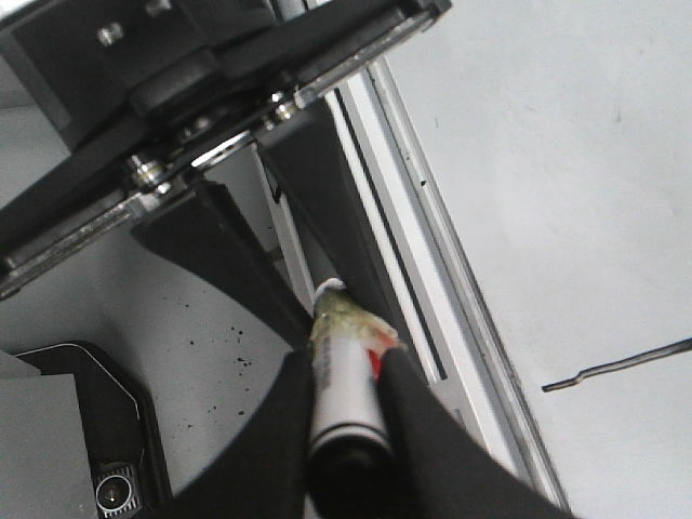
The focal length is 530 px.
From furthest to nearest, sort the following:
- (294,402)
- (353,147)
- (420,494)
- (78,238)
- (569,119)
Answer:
(353,147) > (569,119) > (78,238) > (294,402) > (420,494)

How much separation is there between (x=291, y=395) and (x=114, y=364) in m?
1.00

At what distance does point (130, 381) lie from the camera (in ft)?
3.22

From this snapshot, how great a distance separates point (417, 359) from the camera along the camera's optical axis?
413mm

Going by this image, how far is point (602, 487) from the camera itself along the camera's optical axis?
242mm

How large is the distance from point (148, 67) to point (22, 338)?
1.06 m

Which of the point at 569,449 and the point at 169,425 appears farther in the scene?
the point at 169,425

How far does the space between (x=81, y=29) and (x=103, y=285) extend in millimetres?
1051

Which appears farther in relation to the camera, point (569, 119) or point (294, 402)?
point (569, 119)

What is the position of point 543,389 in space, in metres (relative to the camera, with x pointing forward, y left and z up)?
(0.269, -0.097, -0.071)

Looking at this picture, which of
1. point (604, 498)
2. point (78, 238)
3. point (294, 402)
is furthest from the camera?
point (604, 498)

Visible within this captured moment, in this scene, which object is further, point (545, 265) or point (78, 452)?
point (78, 452)

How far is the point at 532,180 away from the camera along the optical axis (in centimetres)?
24.3

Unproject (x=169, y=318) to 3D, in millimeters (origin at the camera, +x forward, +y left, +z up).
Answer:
(1091, 372, -144)

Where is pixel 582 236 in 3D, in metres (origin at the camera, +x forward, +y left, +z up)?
(0.222, -0.097, 0.005)

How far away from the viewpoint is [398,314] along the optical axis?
0.44 meters

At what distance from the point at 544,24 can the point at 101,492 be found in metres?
0.84

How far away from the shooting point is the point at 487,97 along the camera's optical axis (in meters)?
0.26

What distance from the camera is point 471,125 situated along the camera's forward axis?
0.28m

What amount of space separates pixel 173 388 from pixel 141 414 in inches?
4.25

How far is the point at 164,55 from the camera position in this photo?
0.12 metres

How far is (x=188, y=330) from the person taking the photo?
3.581 ft

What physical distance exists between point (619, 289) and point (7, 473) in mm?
666
